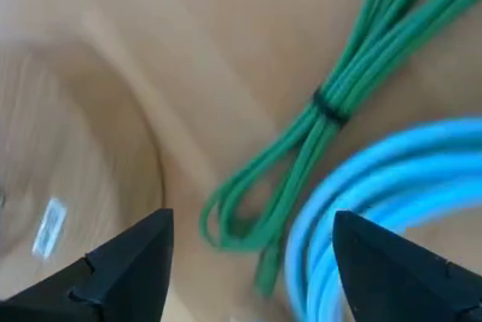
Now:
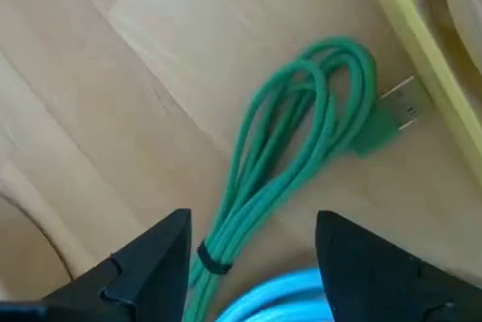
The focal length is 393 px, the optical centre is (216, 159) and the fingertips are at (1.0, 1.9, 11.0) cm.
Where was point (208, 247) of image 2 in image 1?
[325, 93]
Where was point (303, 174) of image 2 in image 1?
[459, 3]
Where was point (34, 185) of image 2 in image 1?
[121, 36]
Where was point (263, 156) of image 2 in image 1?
out of view
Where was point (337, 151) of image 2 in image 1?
out of view
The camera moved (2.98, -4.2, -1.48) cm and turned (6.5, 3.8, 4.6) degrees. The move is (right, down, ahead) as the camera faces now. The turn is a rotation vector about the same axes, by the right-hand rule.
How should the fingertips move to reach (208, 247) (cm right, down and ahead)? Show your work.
In image 1: (325, 93)
Lens distortion: small
With the camera's turn undone = (325, 93) rotated by (-6.5, -3.8, -4.6) degrees = (292, 132)
Parallax in y = 132 − 247 = -115 px
Pixels from centre = 132 − 159 = -27 px
Depth = (focal length × move down − pixels from centre × move ahead) ÷ parallax = (393 × (-4.2) − (-27) × (-1.48)) ÷ (-115) = (-1650.6 − 39.96) ÷ (-115) = -1690.56 ÷ (-115) = 14.7 cm
Right of the camera = (x − centre x) × depth ÷ focal length = (208 − 216) × 14.7 ÷ 393 = -0.3 cm
Down from the camera = (y − centre y) × depth ÷ focal length = (247 − 159) × 14.7 ÷ 393 = 3.3 cm
From the fingertips = (right, down, depth) − fingertips = (-0.3, 3.3, 14.7) − (1.0, 1.9, 11.0) = (-1.3, 1.4, 3.7) cm
Between the fingers? no
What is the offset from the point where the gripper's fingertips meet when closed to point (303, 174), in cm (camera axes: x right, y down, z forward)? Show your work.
In image 1: (459, 3)
Lens distortion: small
With the camera's turn undone = (459, 3) rotated by (-6.5, -3.8, -4.6) degrees = (406, 41)
Parallax in y = 41 − 174 = -133 px
Pixels from centre = 41 − 159 = -118 px
Depth = (focal length × move down − pixels from centre × move ahead) ÷ parallax = (393 × (-4.2) − (-118) × (-1.48)) ÷ (-133) = (-1650.6 − 174.64) ÷ (-133) = -1825.24 ÷ (-133) = 13.7 cm
Right of the camera = (x − centre x) × depth ÷ focal length = (303 − 216) × 13.7 ÷ 393 = 3.0 cm
Down from the camera = (y − centre y) × depth ÷ focal length = (174 − 159) × 13.7 ÷ 393 = 0.5 cm
From the fingertips = (right, down, depth) − fingertips = (3.0, 0.5, 13.7) − (1.0, 1.9, 11.0) = (2.0, -1.4, 2.7) cm
Between the fingers? no
